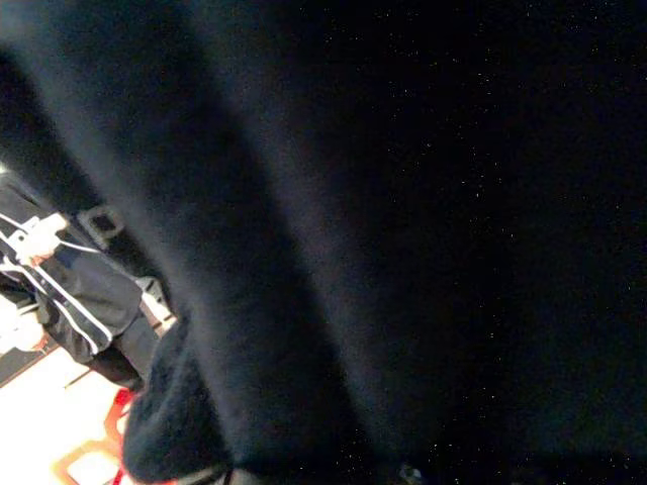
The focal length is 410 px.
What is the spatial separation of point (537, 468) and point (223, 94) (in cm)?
7.0

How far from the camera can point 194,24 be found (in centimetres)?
4.6

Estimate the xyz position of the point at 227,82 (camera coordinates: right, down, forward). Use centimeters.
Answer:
(-1.1, -1.9, 4.9)

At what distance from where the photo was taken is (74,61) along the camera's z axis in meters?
0.049

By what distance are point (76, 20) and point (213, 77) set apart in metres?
0.017

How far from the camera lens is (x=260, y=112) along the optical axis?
1.99 inches

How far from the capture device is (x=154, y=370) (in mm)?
75

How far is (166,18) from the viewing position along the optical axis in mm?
47

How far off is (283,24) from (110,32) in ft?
0.068

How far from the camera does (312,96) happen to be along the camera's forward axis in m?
0.049

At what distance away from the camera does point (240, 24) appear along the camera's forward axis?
0.045 meters

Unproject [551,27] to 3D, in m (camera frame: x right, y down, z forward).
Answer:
(0.029, -0.027, 0.052)

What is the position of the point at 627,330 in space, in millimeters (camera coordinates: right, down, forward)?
(46, 14, 61)

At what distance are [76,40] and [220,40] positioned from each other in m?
0.018

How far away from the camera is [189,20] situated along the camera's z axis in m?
0.046

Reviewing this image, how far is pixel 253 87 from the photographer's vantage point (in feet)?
0.159
